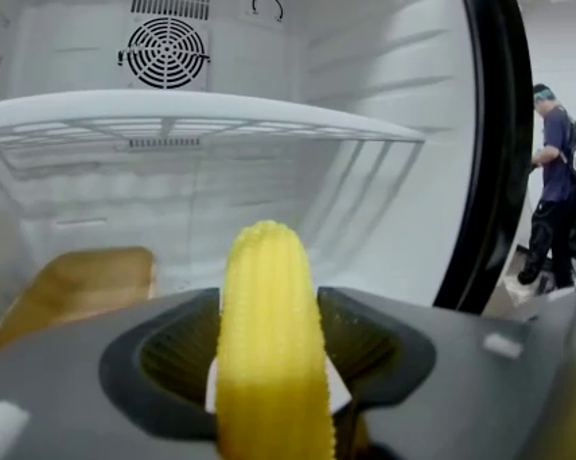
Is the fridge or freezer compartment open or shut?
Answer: The compartment is open, with its interior in view.
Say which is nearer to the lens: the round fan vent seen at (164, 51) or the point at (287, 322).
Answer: the point at (287, 322)
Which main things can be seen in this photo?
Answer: Corn, gripper, wire shelf, fan vent, tan container, person
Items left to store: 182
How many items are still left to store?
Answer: 182 items
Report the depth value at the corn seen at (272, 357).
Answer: around 102 mm
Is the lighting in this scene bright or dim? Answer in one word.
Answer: Bright
